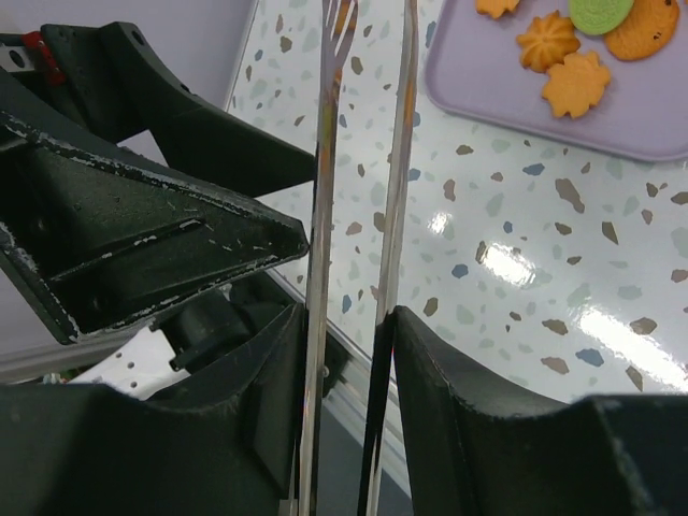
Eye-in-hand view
Input: With x growing to the right, is centre_x minus the lilac tray at (476, 80)'s x less than zero?
Options: no | yes
Output: yes
Input: Measuring x from the photo's centre, increasing to the left, is the lilac tray at (476, 80)'s horizontal error positive or negative?
Options: positive | negative
Output: negative
